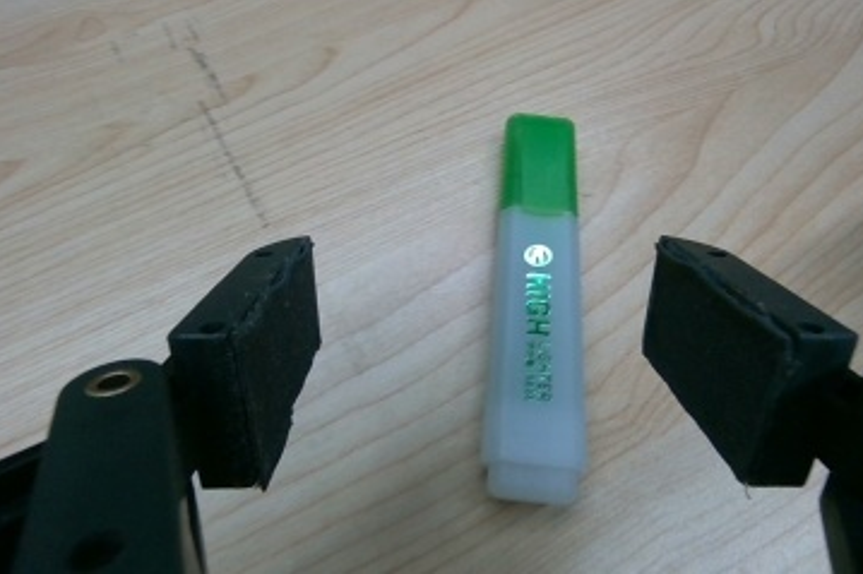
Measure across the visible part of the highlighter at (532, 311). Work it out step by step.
Real size ≈ 2.4 cm
Edges: (494, 311), (580, 311)
Apparent size = 580 − 494 = 86 px
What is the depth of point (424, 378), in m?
0.147
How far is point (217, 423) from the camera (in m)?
0.073
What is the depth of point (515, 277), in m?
0.147
